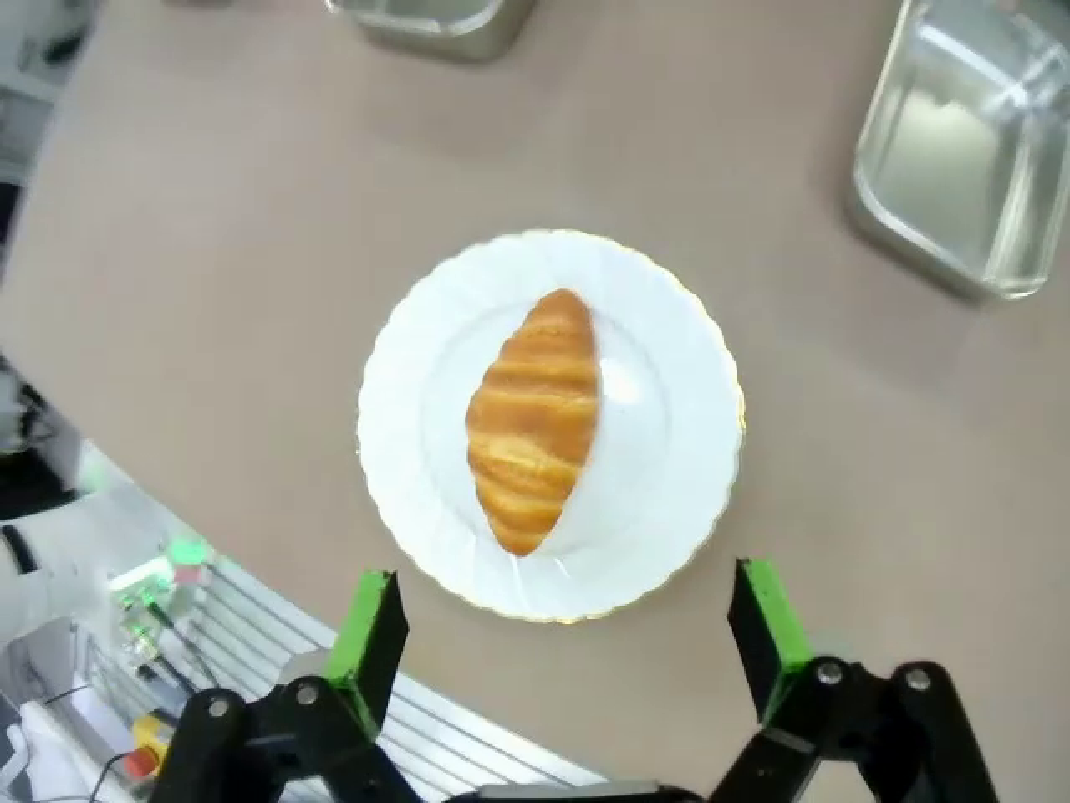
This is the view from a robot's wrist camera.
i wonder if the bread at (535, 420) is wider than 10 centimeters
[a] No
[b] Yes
a
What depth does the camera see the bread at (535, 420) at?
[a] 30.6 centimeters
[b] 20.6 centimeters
a
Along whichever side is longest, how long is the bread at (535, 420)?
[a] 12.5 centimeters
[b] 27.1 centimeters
a
